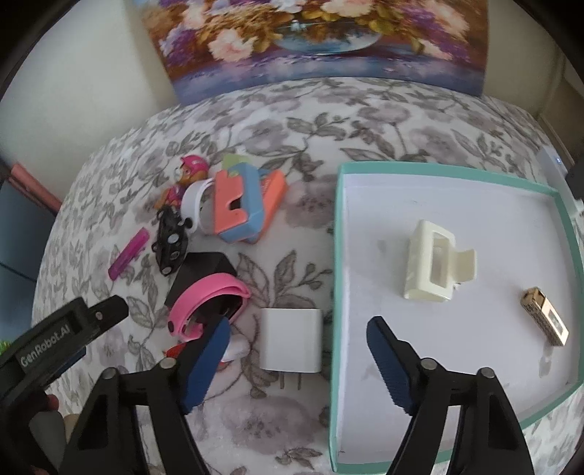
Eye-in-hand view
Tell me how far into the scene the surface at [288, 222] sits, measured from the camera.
19.7 cm.

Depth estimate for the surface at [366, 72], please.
26.4 cm.

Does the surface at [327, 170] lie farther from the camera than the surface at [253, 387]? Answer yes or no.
Yes.

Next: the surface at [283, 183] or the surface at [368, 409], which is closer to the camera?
The surface at [368, 409].

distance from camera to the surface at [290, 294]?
17.4 cm.

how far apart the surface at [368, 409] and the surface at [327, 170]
21.3 cm.

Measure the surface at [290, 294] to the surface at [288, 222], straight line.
6.4 cm.

